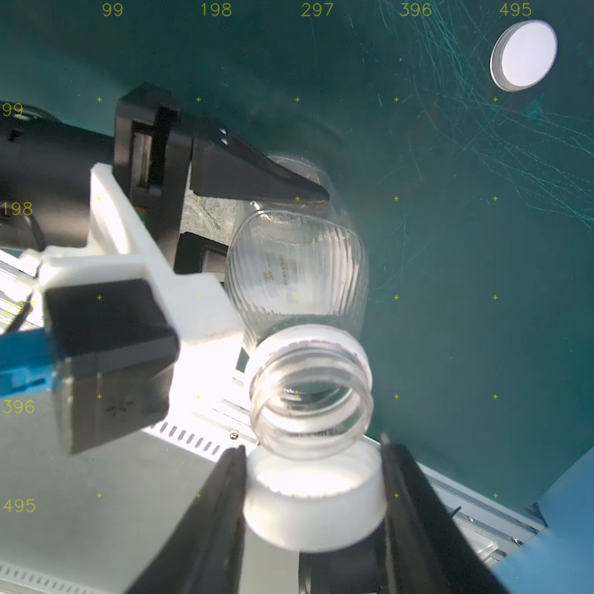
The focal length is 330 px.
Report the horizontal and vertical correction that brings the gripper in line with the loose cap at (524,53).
0.151 metres to the right; 0.115 metres up

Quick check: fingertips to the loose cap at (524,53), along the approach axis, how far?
around 0.218 metres

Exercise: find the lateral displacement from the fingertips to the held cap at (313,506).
0.003 metres to the left

